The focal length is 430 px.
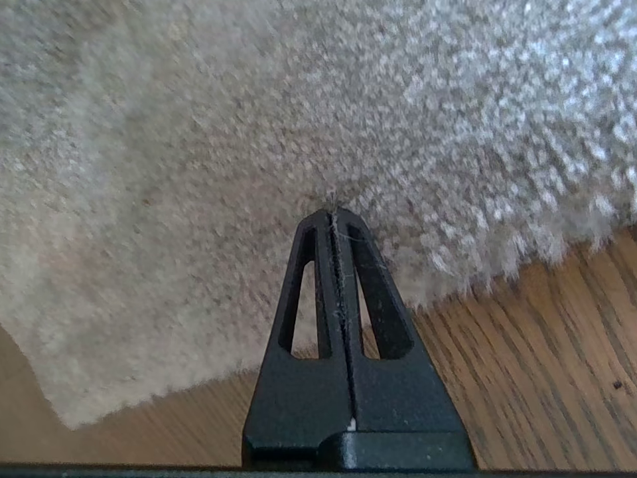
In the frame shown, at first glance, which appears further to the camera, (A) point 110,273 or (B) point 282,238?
(A) point 110,273

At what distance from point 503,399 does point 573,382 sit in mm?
20

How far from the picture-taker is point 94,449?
28.9cm

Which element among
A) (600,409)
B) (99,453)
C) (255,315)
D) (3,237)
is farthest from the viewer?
(99,453)

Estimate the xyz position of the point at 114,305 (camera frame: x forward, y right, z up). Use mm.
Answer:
(201, -99, -32)

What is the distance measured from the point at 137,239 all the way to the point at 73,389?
131mm

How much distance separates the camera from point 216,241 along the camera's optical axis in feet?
0.535

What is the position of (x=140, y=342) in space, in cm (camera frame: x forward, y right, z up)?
(20.5, -8.8, -5.1)

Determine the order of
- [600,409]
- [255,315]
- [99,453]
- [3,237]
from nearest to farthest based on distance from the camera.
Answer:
[600,409] < [255,315] < [3,237] < [99,453]

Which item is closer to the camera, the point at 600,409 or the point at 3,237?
the point at 600,409

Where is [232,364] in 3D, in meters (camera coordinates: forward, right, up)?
(0.186, -0.038, -0.055)

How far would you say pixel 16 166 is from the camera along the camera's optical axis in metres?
0.192

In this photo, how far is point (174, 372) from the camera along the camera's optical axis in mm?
205

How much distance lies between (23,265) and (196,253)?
0.384ft

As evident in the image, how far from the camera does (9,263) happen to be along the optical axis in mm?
222

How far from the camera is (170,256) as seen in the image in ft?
0.575

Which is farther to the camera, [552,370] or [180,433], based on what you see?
[180,433]

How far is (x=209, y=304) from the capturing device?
0.177m

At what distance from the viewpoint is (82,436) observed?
290 mm

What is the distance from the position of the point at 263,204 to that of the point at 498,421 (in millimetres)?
102

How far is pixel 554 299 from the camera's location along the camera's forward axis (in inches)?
4.48

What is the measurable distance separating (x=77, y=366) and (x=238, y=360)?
11.5 centimetres

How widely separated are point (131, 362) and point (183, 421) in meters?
0.042
